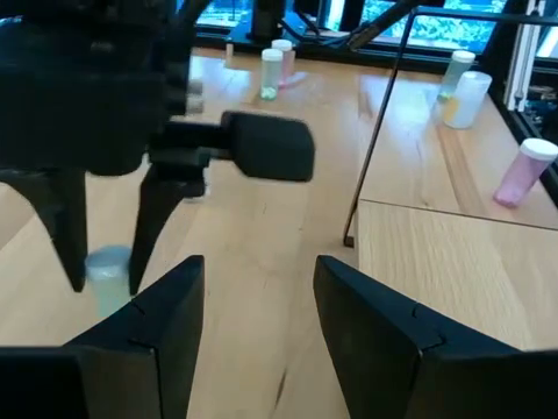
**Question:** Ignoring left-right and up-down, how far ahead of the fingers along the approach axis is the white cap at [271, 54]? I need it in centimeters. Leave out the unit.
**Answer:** 43.6

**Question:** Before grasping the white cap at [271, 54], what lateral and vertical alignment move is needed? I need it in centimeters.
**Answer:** 5.0 right, 8.4 up

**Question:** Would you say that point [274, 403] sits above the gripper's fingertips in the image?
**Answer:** no

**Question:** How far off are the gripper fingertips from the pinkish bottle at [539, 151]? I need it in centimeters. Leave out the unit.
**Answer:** 34.3

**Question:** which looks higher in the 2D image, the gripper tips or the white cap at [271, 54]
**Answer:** the white cap at [271, 54]

